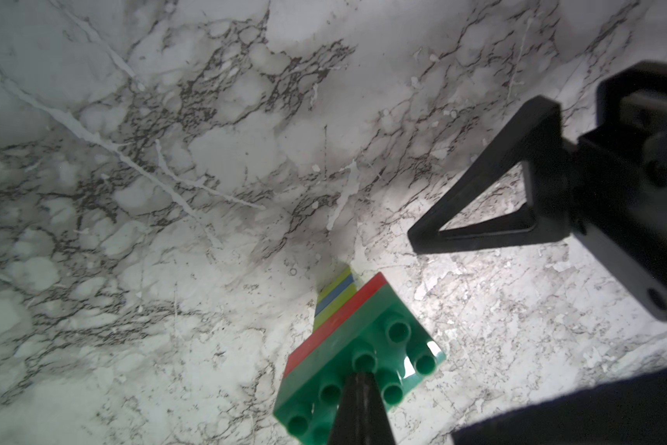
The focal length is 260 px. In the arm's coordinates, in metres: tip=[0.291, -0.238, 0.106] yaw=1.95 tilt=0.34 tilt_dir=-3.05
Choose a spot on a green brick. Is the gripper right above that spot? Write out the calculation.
Green brick: pixel (359, 346)
Going straight down, the gripper lands at: (343, 292)
Gap right in the picture ≈ 0.001 m
Gap up in the picture ≈ 0.014 m (measured in the arm's xy plane; from this camera angle, the point appears below the landing spot)
Picture right, in the arm's axes = (cos(yaw), sin(yaw)) = (cos(1.95), sin(1.95)) = (-0.370, 0.929)
Picture up, in the arm's axes = (-sin(yaw), cos(yaw)) = (-0.929, -0.370)
Move = gap right * picture right + gap up * picture up = 0.001 * (-0.370, 0.929) + 0.014 * (-0.929, -0.370) = (-0.013, -0.004) m
New position = tip + move = (0.291, -0.238) + (-0.013, -0.004) = (0.278, -0.242) m
Distance to move = sqrt((-0.013)^2 + (-0.004)^2) = 0.014 m
Lined up (within 0.02 m)? 0.014 < 0.02, so yes
